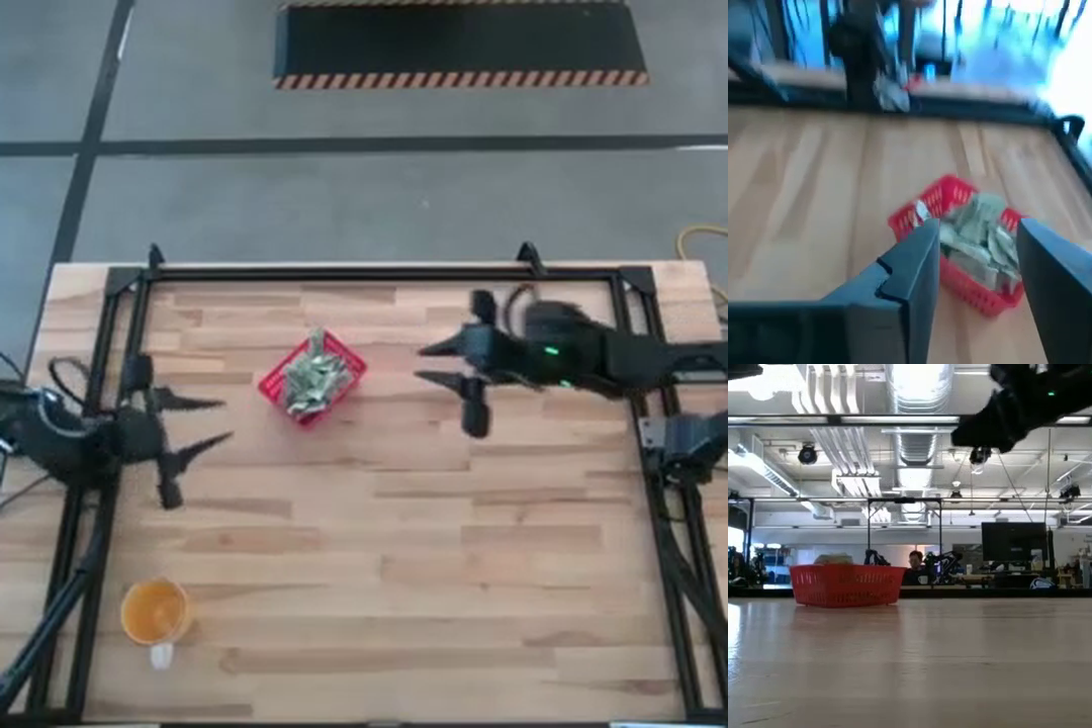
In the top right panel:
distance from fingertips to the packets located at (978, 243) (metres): 0.234
